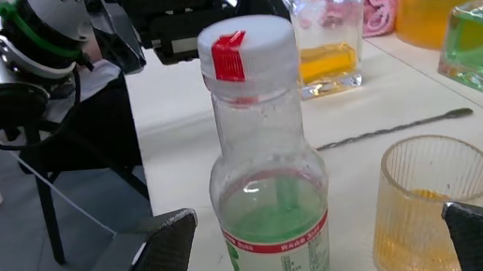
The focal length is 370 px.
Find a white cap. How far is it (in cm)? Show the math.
Location: (257, 63)
Edge pixels: (201, 64), (296, 47)
Apparent size = √((296 - 201)² + (64 - 47)²) = 97 px
Real size ≈ 3.7 cm
Distance = focal length × real size / apparent size = 370 × 3.7 / 97 = 14.1 cm
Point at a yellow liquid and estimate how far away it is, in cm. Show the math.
Location: (324, 63)
Edge pixels: (324, 46), (330, 79)
Apparent size = √((330 - 324)² + (79 - 46)²) = 34 px
Real size ≈ 4.2 cm
Distance = focal length × real size / apparent size = 370 × 4.2 / 34 = 45.7 cm
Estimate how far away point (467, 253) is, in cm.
9.3
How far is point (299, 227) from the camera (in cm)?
18.3
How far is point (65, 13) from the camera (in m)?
0.291
